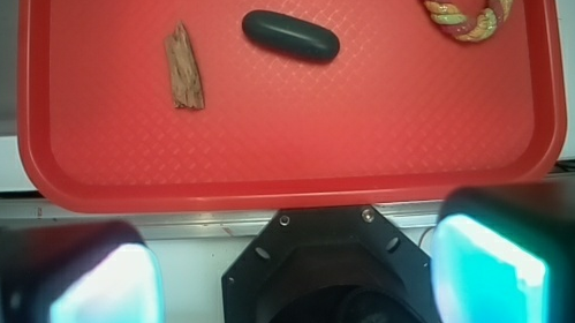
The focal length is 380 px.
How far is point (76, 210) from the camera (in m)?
0.26
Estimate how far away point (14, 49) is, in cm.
28.1
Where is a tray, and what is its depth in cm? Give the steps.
Position in the image: (297, 174)
Opposite edges: (21, 20), (555, 20)
Span in pixels = 555 − 21 = 534 px
Actual span ≈ 39.8 cm
Distance = focal length × actual span ÷ span in pixels = 380 × 39.8 ÷ 534 = 28.3 cm
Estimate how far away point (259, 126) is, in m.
0.28
